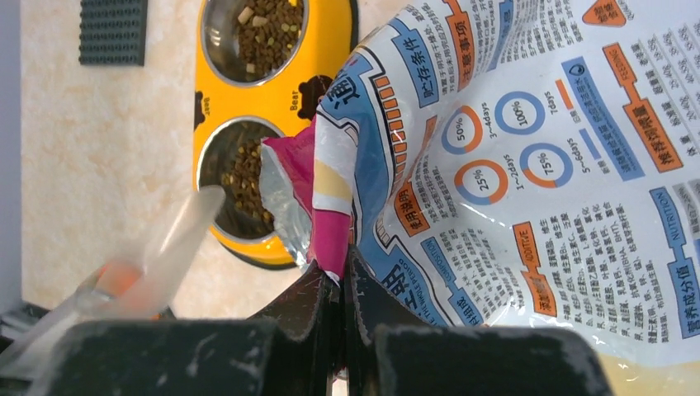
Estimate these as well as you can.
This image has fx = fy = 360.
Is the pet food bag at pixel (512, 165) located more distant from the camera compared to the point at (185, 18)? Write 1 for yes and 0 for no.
0
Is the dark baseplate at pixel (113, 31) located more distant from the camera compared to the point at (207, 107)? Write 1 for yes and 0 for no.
1
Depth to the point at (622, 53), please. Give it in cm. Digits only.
20.7
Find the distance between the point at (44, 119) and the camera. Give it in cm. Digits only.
59.3
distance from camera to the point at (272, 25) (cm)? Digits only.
39.8
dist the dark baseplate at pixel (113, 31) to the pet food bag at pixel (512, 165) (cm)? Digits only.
57.9
